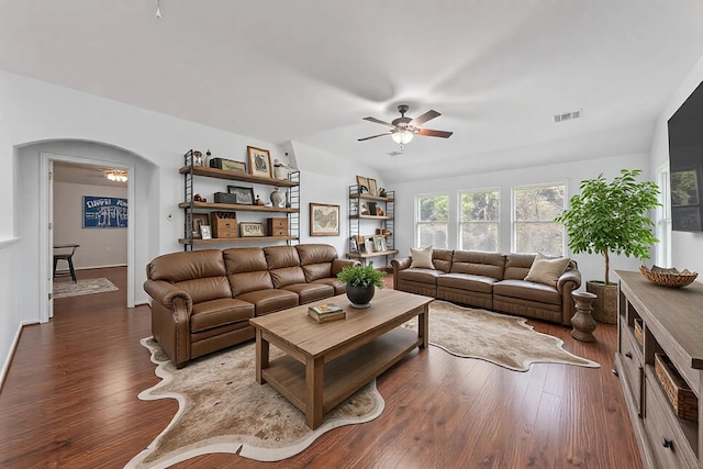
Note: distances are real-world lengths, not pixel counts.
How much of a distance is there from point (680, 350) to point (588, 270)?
4.58 meters

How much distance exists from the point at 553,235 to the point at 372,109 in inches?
153

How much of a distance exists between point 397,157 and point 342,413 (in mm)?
4735

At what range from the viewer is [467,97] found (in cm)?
299

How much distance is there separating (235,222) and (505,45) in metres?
3.60

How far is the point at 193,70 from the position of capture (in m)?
2.57

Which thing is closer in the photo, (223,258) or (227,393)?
(227,393)

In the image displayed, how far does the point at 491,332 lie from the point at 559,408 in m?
1.31

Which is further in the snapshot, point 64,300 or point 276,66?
point 64,300

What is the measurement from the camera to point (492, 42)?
2100 millimetres

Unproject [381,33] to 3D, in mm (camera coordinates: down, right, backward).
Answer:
(-1483, 223, -2051)

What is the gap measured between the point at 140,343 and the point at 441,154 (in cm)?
521

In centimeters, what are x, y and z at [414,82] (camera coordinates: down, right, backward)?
(-148, 61, -271)

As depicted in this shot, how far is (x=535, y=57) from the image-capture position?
2277mm

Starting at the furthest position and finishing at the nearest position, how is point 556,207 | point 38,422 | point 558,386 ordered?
1. point 556,207
2. point 558,386
3. point 38,422

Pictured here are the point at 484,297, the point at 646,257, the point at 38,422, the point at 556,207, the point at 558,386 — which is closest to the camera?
the point at 38,422

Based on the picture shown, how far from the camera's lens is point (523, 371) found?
2340 mm

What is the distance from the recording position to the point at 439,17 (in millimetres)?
1868

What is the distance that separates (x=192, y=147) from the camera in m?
3.80

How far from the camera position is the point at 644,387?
155 centimetres

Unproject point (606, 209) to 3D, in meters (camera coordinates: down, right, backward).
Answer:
(-0.29, 2.93, -3.19)

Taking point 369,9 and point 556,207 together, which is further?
point 556,207

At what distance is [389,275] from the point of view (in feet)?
21.9
